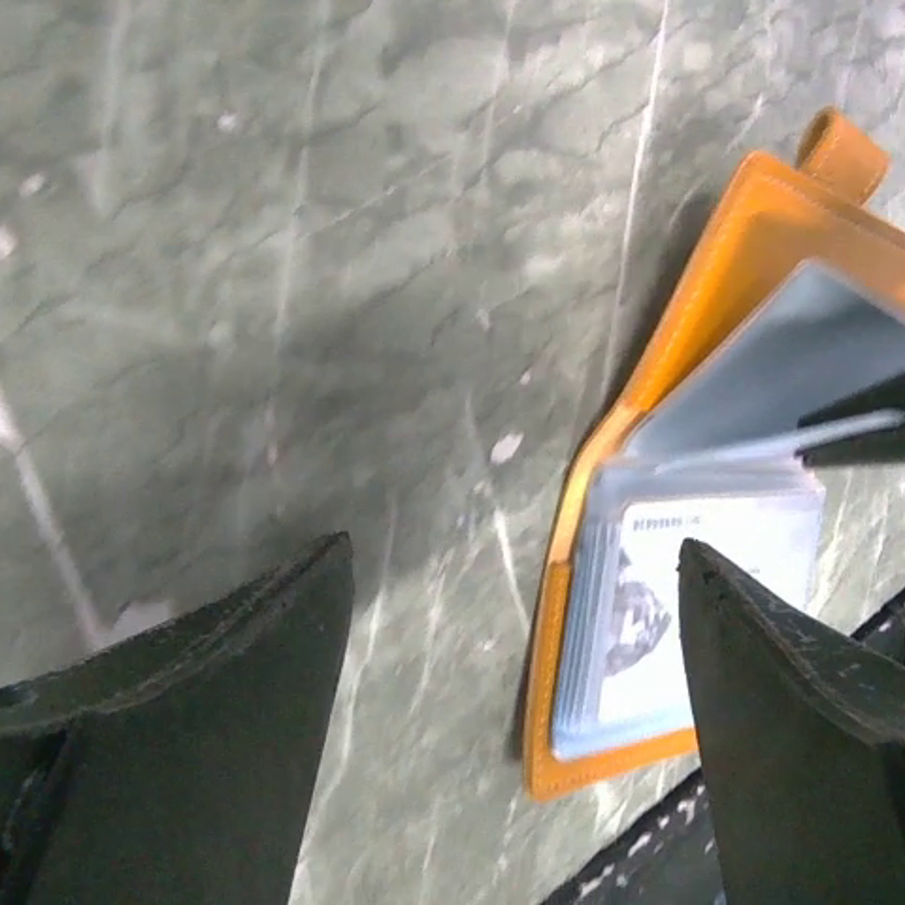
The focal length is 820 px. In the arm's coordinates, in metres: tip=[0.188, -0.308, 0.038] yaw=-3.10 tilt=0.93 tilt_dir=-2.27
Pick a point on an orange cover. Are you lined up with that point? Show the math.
Orange cover: at (790, 217)
Going straight down, the gripper lands at: (433, 518)
Gap right in the picture ≈ 0.068 m
Gap up in the picture ≈ 0.061 m
Picture right, in the arm's axes = (cos(yaw), sin(yaw)) = (cos(-3.10), sin(-3.10)) = (-0.999, -0.042)
Picture up, in the arm's axes = (-sin(yaw), cos(yaw)) = (0.042, -0.999)
Move = gap right × picture right + gap up × picture up = 0.068 × (-0.999, -0.042) + 0.061 × (0.042, -0.999) = (-0.065, -0.064) m
Target = tip + move = (0.188, -0.308) + (-0.065, -0.064) = (0.123, -0.372) m
Distance to move = √((-0.065)² + (-0.064)²) = 0.091 m
Lined up (within 0.02 m)? 0.091 ≥ 0.02, so no
